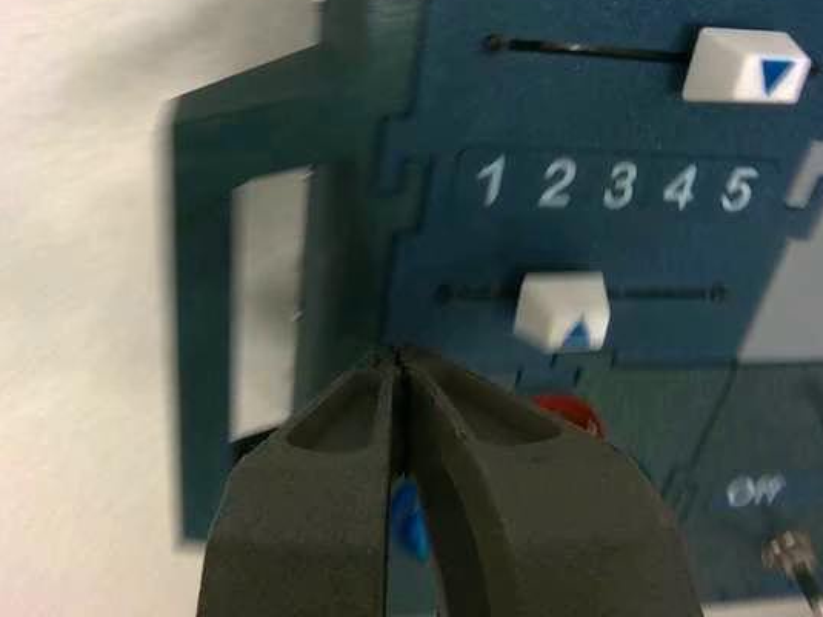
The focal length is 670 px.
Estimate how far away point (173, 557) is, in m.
0.306
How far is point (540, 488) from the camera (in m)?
0.076
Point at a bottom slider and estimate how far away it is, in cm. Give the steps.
Pixel: (562, 310)
Edge pixels: (516, 313), (609, 313)
Size in the image = 609 − 516 = 93 px
Actual size ≈ 1.9 cm
Distance = focal length × actual size ÷ size in the image = 670 × 1.9 ÷ 93 = 13.7 cm
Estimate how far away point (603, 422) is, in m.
0.181
